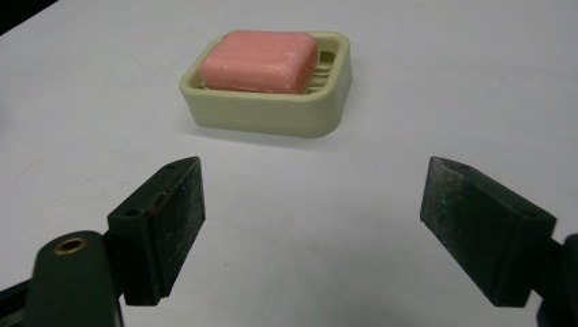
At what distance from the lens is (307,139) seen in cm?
21.0

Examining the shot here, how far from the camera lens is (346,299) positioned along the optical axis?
0.142 meters

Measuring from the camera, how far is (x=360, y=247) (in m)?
0.157

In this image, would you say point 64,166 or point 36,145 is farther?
point 36,145

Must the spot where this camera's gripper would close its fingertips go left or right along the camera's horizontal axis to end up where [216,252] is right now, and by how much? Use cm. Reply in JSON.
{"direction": "left", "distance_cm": 5.0}

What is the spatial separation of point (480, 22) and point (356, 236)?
23.5cm

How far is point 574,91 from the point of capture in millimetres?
196

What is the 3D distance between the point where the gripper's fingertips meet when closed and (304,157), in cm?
8.9

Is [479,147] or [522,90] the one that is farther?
[522,90]

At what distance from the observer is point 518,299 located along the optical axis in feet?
0.225

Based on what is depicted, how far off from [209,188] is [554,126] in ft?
0.728

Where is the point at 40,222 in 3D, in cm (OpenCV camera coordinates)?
(-17.5, 4.2, 20.8)

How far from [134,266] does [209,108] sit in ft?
0.552

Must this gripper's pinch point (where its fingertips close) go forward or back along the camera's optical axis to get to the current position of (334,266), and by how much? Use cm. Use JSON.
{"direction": "forward", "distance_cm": 4.1}

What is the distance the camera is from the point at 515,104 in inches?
7.77

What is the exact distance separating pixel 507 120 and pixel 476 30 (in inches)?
4.41

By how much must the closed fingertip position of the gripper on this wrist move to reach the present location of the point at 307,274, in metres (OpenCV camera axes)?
(0.001, 0.051, 0.041)

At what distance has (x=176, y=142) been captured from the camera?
234 mm

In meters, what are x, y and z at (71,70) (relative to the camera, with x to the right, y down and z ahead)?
(-0.255, -0.109, 0.345)

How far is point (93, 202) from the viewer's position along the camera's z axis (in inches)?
8.28

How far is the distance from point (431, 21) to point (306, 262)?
0.255 m

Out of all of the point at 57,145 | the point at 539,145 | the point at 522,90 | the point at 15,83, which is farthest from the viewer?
the point at 15,83

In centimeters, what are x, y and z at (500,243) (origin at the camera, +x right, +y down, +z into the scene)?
(5.0, 1.9, 6.9)

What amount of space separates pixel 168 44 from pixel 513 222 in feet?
1.205

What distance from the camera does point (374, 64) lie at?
250 millimetres

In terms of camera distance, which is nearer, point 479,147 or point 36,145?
point 479,147

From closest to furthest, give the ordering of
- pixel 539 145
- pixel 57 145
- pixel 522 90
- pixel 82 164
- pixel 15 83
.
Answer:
pixel 539 145, pixel 522 90, pixel 82 164, pixel 57 145, pixel 15 83
